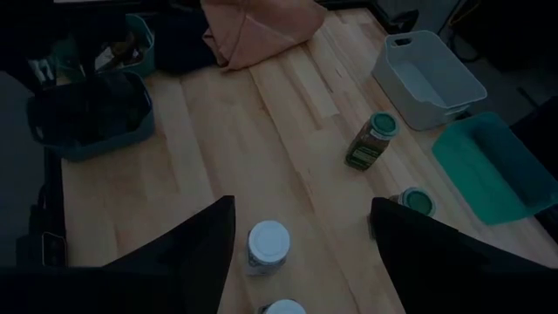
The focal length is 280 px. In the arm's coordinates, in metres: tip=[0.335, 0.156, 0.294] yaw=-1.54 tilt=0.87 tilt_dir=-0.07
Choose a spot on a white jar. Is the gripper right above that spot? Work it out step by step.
White jar: pixel (268, 244)
Spot straight below the gripper: (262, 283)
Offset right in the image ≈ -0.001 m
Offset up in the image ≈ 0.029 m
Image right, in the arm's axes = (cos(yaw), sin(yaw)) = (cos(-1.54), sin(-1.54)) = (0.031, -1.000)
Image up, in the arm's axes = (-sin(yaw), cos(yaw)) = (1.000, 0.031)
Move = offset right × image right + offset up × image up = -0.001 × (0.031, -1.000) + 0.029 × (1.000, 0.031) = (0.029, 0.002) m
Goal = tip + move = (0.335, 0.156) + (0.029, 0.002) = (0.364, 0.158) m
Distance to move = √(0.029² + 0.002²) = 0.029 m
Lined up (within 0.02 m)? 0.029 ≥ 0.02, so no
